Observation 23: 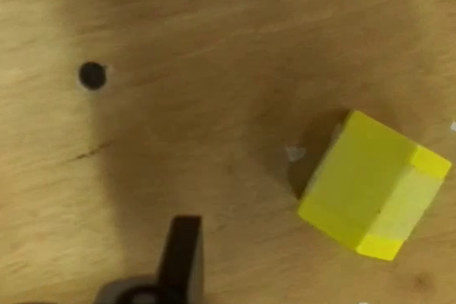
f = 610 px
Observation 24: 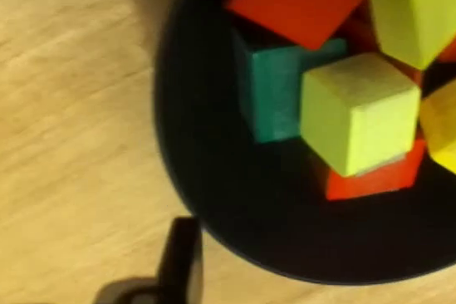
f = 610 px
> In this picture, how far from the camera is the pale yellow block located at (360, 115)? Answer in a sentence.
Along the camera's viewing axis, the pale yellow block located at (360, 115) is 21.1 cm out.
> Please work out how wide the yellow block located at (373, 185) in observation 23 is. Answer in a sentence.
For the yellow block located at (373, 185) in observation 23, the width is 3.8 cm.
